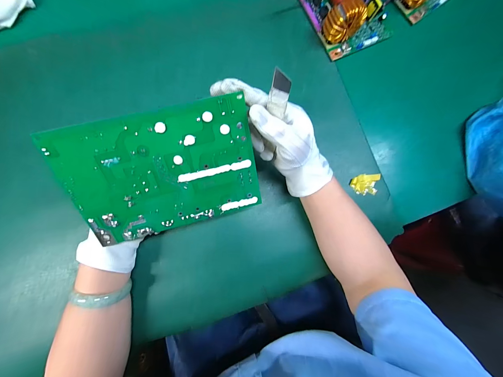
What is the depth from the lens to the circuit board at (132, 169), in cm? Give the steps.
Edge pixels: (57, 180), (252, 141)
Real size across the view ≈ 22.0 cm
Apparent size = √((252 - 57)² + (180 - 141)²) = 199 px
Focal length ≈ 230 px
Distance = focal length × real size / apparent size = 230 × 22.0 / 199 = 25.4 cm
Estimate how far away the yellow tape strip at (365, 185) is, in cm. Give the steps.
Edge pixels: (350, 180), (380, 179)
Real size across the view ≈ 5.1 cm
Apparent size = √((380 - 350)² + (180 - 179)²) = 30 px
Distance = focal length × real size / apparent size = 230 × 5.1 / 30 = 39.1 cm
